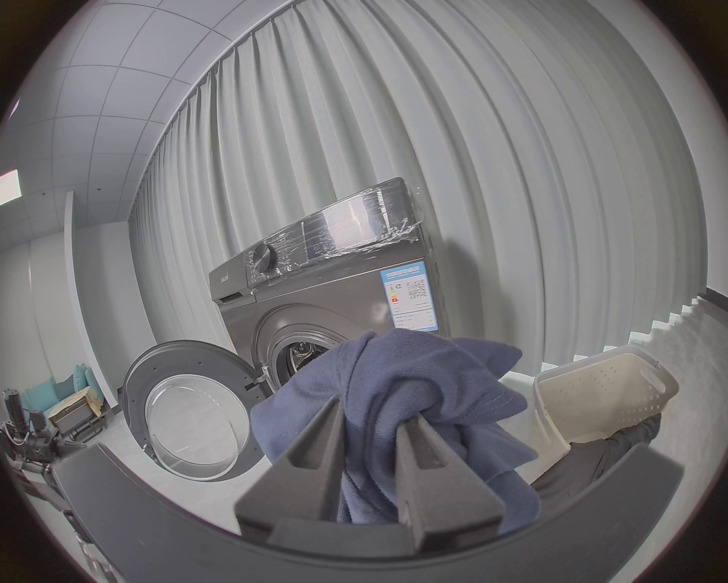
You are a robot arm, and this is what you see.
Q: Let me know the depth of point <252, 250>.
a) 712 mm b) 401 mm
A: b) 401 mm
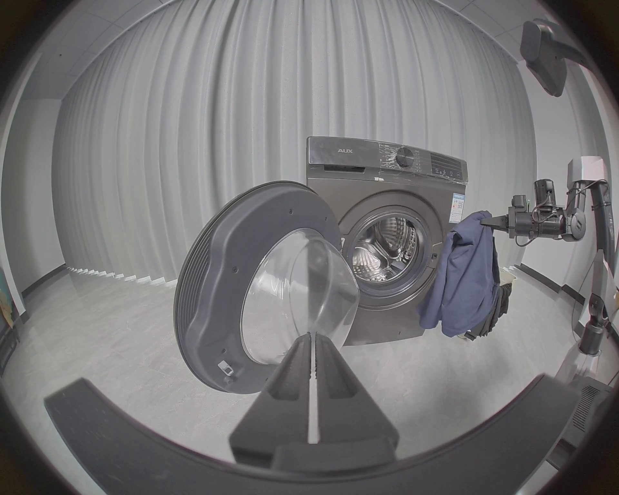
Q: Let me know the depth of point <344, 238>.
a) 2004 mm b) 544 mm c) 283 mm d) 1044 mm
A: b) 544 mm
